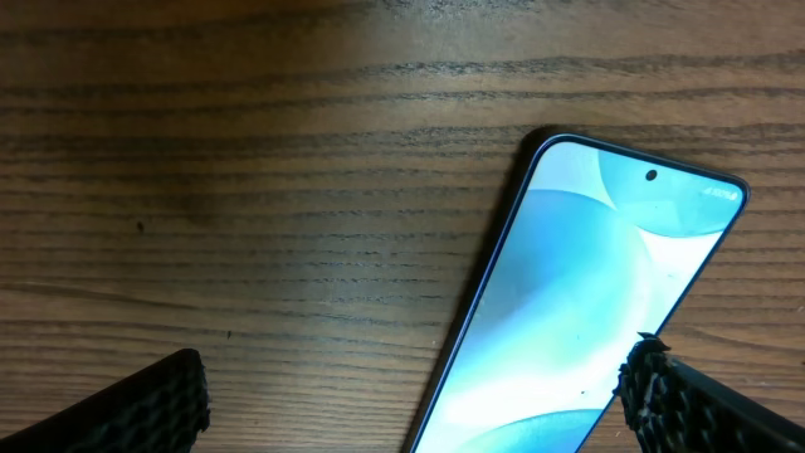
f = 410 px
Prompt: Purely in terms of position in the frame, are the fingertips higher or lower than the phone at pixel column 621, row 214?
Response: lower

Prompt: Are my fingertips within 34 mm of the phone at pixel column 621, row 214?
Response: no

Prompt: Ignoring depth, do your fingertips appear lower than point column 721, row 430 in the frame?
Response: no

